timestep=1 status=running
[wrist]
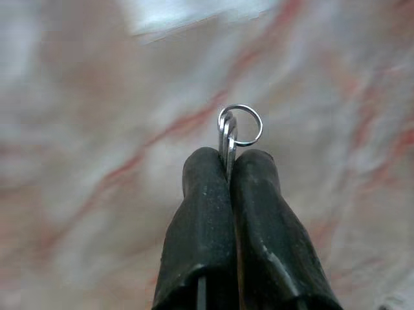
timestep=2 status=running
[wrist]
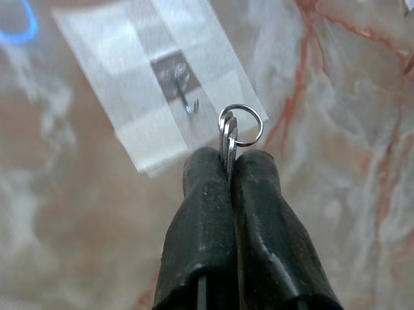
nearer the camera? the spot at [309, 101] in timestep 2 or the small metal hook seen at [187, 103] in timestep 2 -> The small metal hook seen at [187, 103] in timestep 2.
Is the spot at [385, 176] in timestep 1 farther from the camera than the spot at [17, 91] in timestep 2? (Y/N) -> Y.
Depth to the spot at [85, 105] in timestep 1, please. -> Approx. 14.5 cm.
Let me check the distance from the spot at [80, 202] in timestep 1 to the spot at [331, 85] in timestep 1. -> Approx. 22.7 cm.
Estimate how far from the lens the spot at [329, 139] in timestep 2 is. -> Approx. 22.5 cm.
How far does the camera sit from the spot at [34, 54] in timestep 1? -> Approx. 12.7 cm.
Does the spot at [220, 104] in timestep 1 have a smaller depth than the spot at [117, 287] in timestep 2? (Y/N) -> N.
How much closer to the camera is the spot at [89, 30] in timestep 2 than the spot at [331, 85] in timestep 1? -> 10.6 cm.
